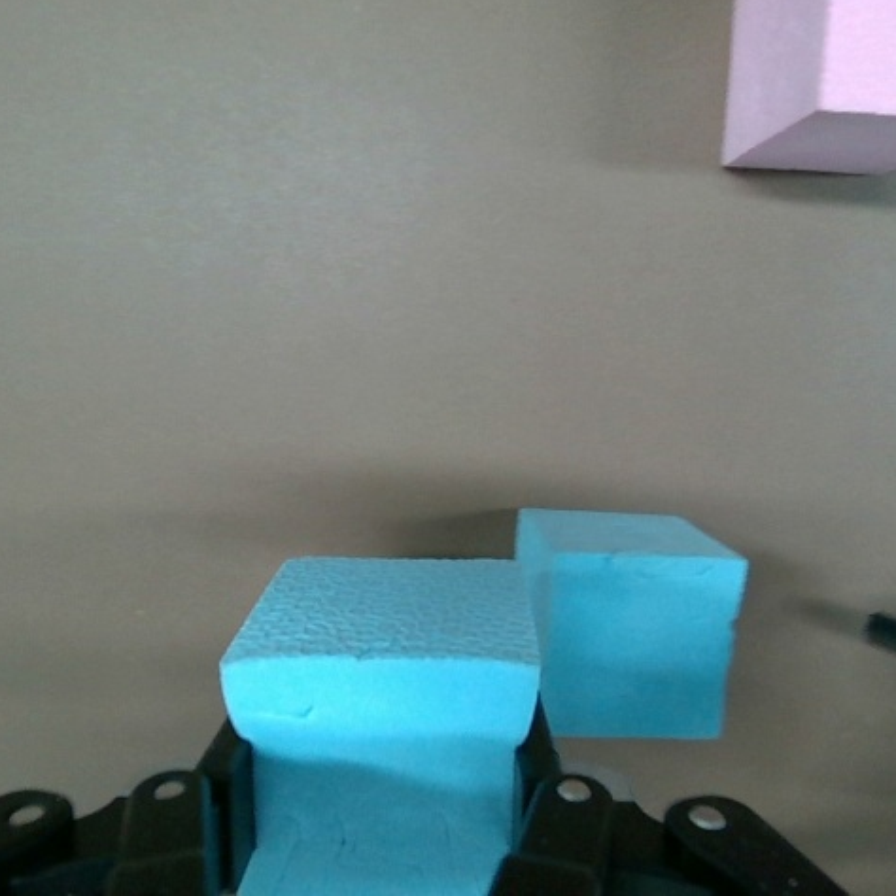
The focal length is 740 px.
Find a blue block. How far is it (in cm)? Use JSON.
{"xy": [634, 594], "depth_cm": 22.0}
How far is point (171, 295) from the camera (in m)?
0.26
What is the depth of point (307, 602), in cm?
15.4
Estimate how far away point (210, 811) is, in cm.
11.4
